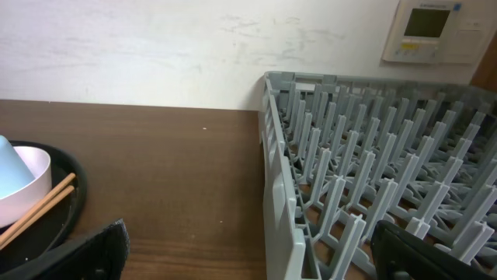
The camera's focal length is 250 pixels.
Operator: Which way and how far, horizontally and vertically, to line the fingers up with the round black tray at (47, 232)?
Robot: Left: 22.6 centimeters; down: 14.3 centimeters.
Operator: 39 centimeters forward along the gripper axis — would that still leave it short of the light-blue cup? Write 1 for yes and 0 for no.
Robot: 0
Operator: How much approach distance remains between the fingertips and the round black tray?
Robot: 13.9 centimeters.
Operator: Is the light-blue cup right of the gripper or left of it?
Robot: Left.
